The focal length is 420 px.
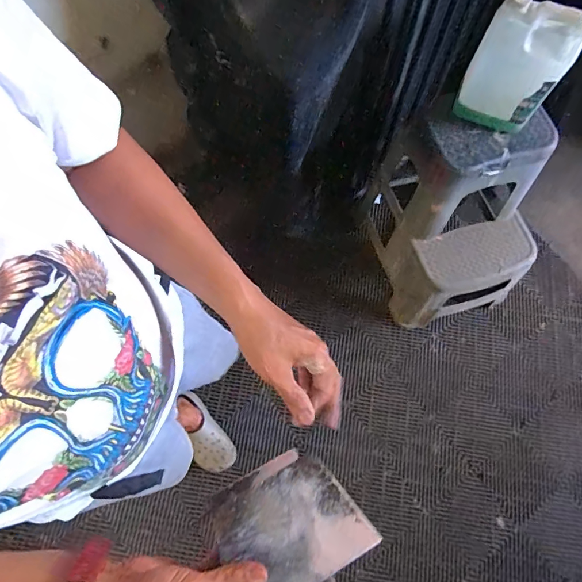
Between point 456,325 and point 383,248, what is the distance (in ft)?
1.24

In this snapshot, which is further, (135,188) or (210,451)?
(210,451)

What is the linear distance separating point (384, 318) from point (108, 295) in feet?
4.12

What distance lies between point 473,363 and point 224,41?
124.1 centimetres

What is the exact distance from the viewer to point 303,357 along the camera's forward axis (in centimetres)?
43.2

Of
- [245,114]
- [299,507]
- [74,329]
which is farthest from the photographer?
[245,114]

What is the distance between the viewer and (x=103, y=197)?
1.284ft

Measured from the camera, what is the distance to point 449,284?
122.5 cm

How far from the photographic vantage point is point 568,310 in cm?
155.1

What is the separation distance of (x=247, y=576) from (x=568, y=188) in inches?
80.26

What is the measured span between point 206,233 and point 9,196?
8.21 inches

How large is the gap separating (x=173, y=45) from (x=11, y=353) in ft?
3.59

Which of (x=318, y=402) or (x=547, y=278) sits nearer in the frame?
(x=318, y=402)

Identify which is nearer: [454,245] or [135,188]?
[135,188]

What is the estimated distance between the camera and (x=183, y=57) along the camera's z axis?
1.12 meters

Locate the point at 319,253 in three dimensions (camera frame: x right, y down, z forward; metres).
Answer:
(0.105, -0.139, 1.562)

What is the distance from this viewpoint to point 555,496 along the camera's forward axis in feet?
4.36

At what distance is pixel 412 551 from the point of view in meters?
1.27

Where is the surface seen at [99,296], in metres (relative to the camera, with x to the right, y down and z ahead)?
(-0.155, 0.004, 0.341)

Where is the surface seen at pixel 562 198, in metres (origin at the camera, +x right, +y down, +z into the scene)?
(1.184, -0.406, 1.844)

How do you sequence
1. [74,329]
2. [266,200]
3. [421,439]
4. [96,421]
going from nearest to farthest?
1. [74,329]
2. [96,421]
3. [421,439]
4. [266,200]

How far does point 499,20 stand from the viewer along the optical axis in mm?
869

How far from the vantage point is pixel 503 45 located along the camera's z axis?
892 millimetres
